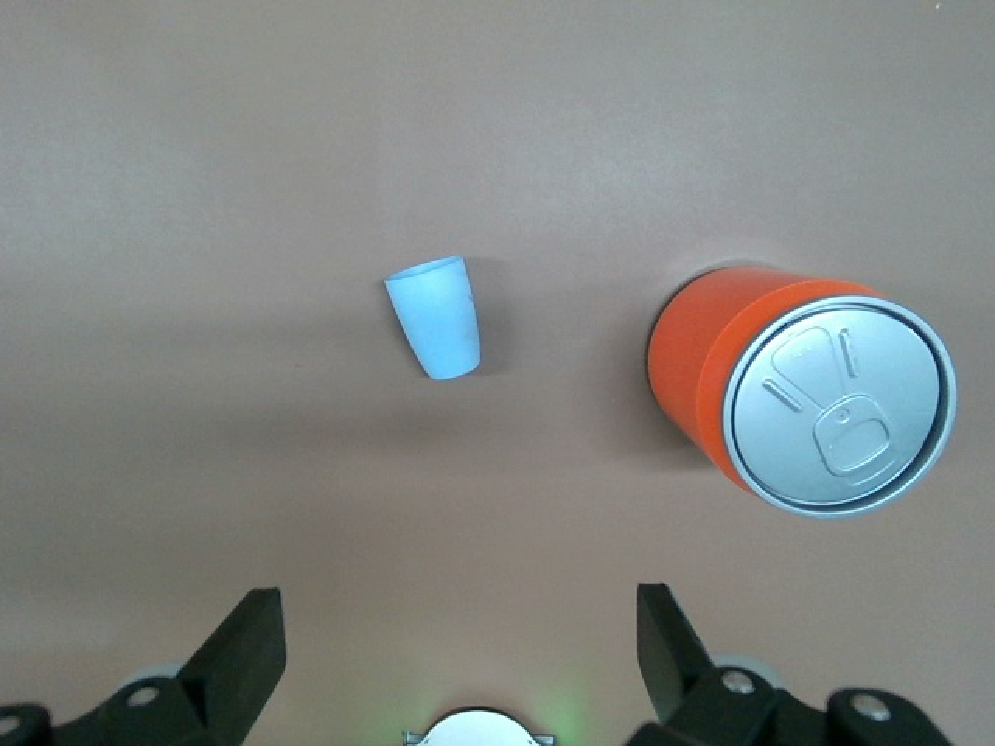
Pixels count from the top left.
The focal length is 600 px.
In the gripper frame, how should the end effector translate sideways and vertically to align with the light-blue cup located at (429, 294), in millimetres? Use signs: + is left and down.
(49, -88)
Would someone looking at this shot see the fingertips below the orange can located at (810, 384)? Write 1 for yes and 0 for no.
1
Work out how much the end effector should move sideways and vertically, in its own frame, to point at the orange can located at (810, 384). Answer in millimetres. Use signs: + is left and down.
(-229, -24)
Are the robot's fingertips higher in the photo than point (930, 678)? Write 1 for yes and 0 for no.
1
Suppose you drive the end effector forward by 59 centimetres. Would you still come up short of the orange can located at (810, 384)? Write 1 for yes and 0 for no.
0
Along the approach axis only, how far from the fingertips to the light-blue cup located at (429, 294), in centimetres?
38.4
